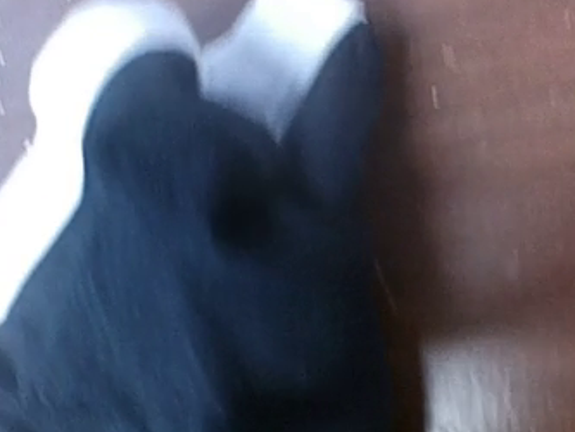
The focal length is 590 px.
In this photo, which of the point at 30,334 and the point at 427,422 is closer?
the point at 427,422

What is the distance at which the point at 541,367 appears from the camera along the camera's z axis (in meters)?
0.088

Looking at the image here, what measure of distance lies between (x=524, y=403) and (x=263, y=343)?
46 millimetres

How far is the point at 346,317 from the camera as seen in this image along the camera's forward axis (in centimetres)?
10.0

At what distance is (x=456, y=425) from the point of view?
98 millimetres

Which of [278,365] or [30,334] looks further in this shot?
[30,334]

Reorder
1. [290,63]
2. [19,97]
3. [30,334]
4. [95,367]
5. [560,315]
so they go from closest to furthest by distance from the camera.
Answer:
[560,315], [290,63], [95,367], [30,334], [19,97]

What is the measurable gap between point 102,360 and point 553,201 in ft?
0.332

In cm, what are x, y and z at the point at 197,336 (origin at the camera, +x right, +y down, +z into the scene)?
(-1.5, 2.1, 9.9)

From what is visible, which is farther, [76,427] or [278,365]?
[76,427]

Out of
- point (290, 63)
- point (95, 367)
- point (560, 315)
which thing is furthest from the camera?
point (95, 367)

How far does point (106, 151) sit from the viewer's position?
104 millimetres

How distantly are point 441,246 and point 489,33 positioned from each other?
0.038m

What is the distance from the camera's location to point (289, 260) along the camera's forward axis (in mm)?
98

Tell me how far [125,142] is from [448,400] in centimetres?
7.4

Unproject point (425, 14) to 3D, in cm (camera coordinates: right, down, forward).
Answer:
(2.5, -3.6, 9.9)

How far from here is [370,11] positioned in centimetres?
10.6

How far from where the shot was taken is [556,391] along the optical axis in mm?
87

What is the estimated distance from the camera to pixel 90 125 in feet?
0.348

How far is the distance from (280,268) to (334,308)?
12 mm

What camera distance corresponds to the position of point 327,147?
0.101 meters

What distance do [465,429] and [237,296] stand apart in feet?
0.154

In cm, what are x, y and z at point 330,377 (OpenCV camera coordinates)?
(0.7, 2.8, 9.9)
